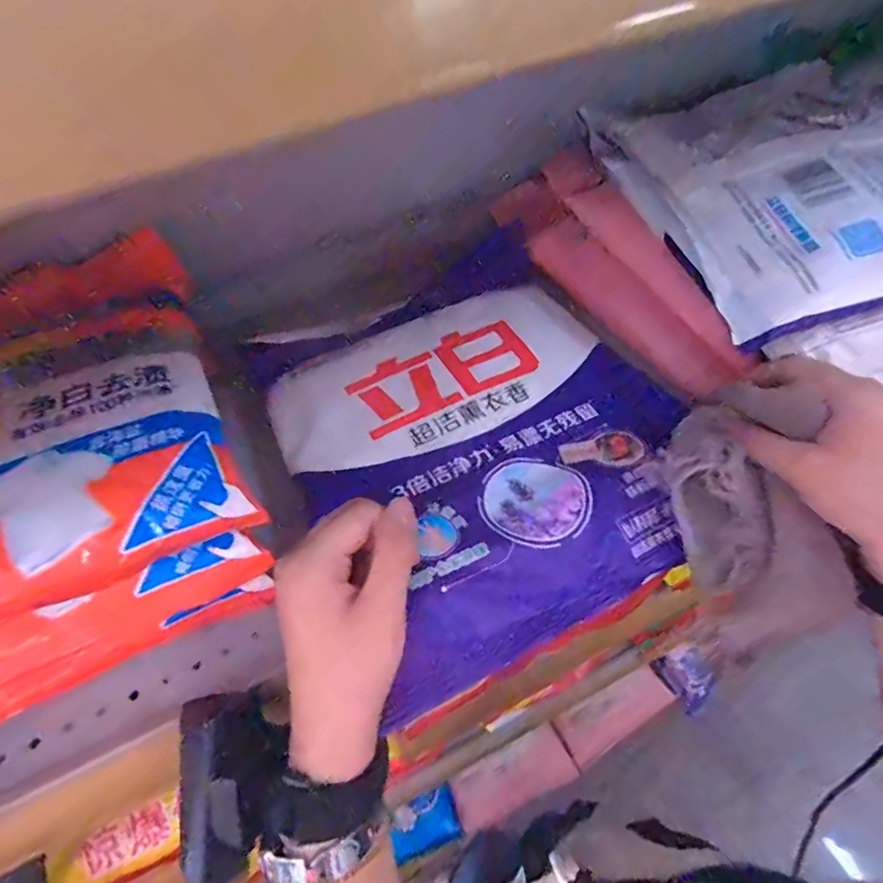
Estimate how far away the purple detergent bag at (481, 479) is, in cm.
35.0
